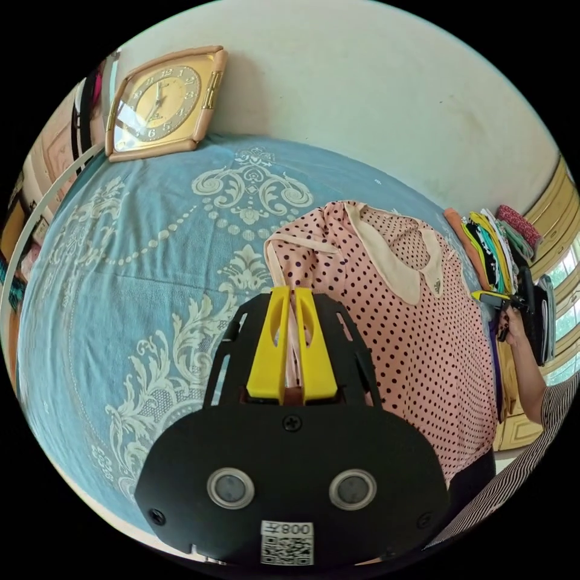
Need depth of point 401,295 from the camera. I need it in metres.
0.25 metres
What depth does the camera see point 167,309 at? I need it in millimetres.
164 millimetres
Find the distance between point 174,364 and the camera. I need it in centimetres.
14 centimetres
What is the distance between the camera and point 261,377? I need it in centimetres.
7 centimetres
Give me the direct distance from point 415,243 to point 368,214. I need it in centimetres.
14 centimetres
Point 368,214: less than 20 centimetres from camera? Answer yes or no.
No
